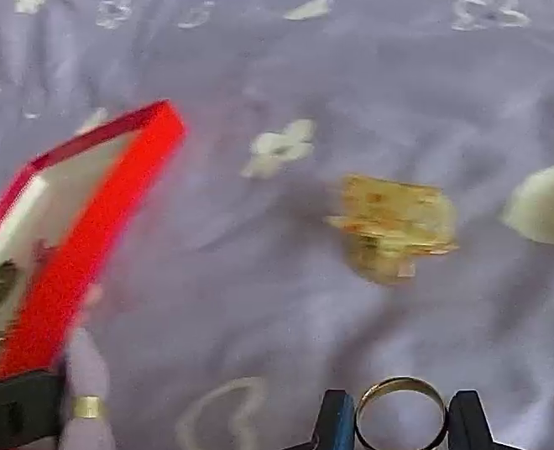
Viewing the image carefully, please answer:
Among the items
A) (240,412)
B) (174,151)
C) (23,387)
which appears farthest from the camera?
(174,151)

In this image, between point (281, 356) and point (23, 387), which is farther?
point (281, 356)

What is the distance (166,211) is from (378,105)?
13.0cm

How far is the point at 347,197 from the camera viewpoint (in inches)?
7.49

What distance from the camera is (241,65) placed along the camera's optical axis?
1.180ft

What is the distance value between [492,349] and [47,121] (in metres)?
0.531

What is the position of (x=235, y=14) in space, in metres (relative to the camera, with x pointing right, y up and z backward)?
(-0.042, 0.180, -0.420)

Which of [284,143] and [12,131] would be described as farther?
[12,131]

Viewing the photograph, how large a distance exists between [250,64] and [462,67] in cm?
16.2

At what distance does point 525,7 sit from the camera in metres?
0.252

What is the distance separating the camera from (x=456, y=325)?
0.502ft

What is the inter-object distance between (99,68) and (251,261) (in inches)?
15.75

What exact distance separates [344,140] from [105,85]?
0.350 meters

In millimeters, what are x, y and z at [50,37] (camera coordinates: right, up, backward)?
(-286, 228, -562)

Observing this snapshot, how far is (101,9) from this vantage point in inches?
21.39

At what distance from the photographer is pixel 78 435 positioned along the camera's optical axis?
13.1 centimetres

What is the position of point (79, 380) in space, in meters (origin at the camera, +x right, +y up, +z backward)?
(-0.061, -0.044, -0.141)

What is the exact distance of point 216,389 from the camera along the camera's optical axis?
0.182 meters

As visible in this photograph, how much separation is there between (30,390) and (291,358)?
9.1 cm

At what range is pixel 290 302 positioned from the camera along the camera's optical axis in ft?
0.641

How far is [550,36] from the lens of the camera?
224 millimetres

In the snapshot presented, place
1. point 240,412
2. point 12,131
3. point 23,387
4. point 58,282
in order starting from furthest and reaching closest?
point 12,131 → point 58,282 → point 240,412 → point 23,387

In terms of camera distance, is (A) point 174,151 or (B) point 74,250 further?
(A) point 174,151
